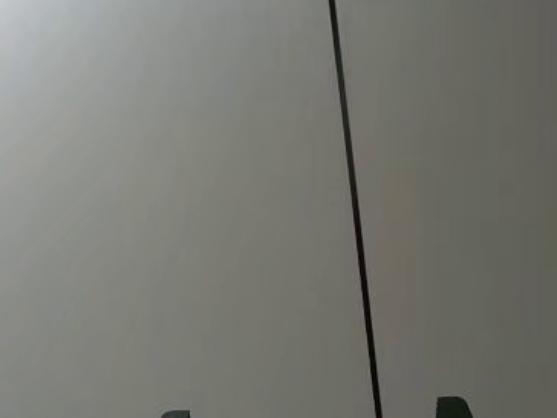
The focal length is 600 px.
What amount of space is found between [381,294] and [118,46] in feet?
0.925

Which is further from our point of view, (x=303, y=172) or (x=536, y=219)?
(x=303, y=172)

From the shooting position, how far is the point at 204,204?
1.461 ft

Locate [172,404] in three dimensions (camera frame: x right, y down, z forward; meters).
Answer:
(-0.078, 0.144, 0.436)

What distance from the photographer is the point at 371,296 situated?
39.5 cm

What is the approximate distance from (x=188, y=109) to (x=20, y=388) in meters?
0.264

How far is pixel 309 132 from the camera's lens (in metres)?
0.423

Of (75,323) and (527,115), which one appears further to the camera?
(75,323)

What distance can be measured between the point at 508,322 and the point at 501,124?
123mm

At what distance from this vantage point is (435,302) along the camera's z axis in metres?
0.379

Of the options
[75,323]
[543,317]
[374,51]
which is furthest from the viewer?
[75,323]

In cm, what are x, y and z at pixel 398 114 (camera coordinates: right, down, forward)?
(8.0, -6.3, 40.2)

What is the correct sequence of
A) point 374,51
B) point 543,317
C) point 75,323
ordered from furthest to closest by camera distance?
point 75,323 → point 374,51 → point 543,317

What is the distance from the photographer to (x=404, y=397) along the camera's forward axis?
0.379 meters

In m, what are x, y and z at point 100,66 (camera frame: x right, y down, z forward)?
(-0.141, -0.112, 0.489)

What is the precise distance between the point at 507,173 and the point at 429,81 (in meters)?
0.079

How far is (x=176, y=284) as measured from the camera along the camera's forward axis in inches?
17.57

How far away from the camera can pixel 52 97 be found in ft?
1.648

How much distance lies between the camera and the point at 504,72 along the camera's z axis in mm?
379

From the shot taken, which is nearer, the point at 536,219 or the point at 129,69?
the point at 536,219

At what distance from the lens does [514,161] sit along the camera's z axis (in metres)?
0.371

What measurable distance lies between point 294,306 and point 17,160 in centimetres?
27.0

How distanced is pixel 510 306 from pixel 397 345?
0.245 feet
